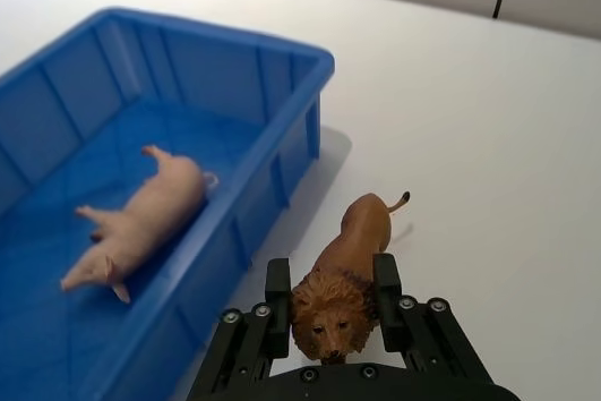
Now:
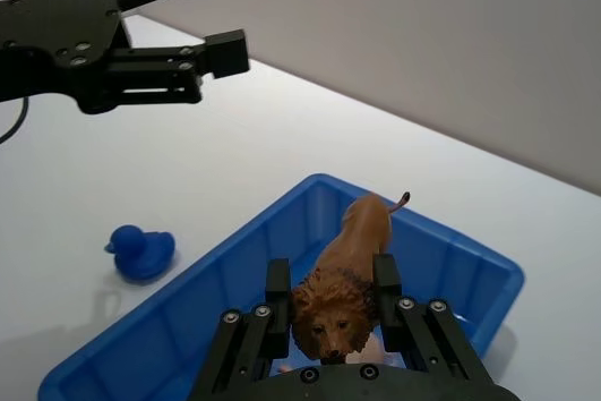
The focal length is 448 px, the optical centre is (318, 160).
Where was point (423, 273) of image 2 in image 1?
[245, 92]
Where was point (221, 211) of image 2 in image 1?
hidden
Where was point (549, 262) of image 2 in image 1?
[385, 69]
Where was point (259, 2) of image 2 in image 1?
out of view
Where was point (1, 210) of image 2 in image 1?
out of view
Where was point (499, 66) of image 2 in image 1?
out of view
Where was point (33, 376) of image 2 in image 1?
out of view
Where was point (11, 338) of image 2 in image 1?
out of view
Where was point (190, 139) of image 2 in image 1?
out of view
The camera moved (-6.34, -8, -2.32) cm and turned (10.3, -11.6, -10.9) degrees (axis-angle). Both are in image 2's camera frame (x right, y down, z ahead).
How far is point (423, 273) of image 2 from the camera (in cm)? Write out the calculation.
Same point in image 1: (245, 92)
Lens distortion: small
Without the rotation = (245, 92) rotated by (-10.3, 11.6, 10.9) degrees = (343, 169)
Parallax in y = 169 - 273 = -104 px
Pixels from centre = 169 - 160 = 9 px
Depth = (focal length * move down - pixels from centre * move ahead) / parallax = (448 * (-8) - 9 * (-2.32)) / (-104) = (-3584 - (-20.88)) / (-104) = -3563.12 / (-104) = 34.3 cm
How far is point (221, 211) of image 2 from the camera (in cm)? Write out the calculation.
Same point in image 1: hidden, so can't triangulate
Estimated depth ~ 45.1 cm
